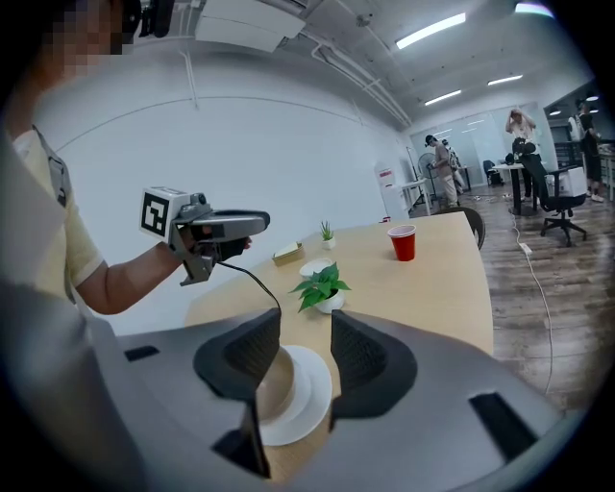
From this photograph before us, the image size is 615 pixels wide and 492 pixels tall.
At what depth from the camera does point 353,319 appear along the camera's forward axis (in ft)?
0.288

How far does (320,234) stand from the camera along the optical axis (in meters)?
1.075

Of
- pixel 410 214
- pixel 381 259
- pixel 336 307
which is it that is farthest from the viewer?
pixel 410 214

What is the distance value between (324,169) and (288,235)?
86.0 cm

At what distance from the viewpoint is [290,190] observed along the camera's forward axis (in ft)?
3.871

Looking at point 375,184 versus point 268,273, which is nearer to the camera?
point 268,273

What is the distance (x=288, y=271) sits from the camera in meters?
0.610

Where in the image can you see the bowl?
(276, 386)

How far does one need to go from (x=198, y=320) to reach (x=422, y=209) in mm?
4568

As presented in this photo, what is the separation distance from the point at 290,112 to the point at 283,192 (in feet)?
3.241

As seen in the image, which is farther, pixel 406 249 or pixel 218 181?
pixel 218 181

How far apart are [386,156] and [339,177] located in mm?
2083

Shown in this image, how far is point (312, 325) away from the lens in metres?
0.270

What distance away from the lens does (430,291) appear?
0.218 metres

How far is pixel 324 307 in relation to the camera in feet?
0.901

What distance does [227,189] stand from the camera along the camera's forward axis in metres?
0.869

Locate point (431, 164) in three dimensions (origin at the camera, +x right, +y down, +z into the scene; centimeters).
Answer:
(369.9, -226.4, 319.3)

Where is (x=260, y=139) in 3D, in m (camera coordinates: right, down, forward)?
(-0.389, -0.849, 1.035)
